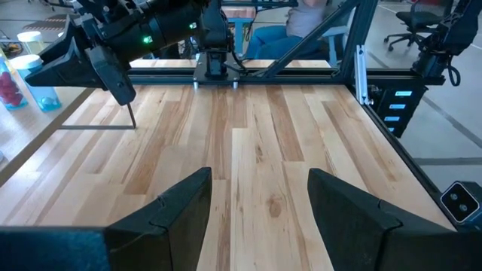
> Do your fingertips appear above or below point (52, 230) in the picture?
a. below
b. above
b. above
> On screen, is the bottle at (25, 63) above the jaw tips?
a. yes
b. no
a. yes
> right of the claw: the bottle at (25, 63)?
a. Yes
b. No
b. No
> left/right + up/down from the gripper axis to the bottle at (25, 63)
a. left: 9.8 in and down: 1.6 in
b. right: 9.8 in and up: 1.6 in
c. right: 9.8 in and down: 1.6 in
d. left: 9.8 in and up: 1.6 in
d. left: 9.8 in and up: 1.6 in
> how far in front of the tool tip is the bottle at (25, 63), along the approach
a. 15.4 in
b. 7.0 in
b. 7.0 in
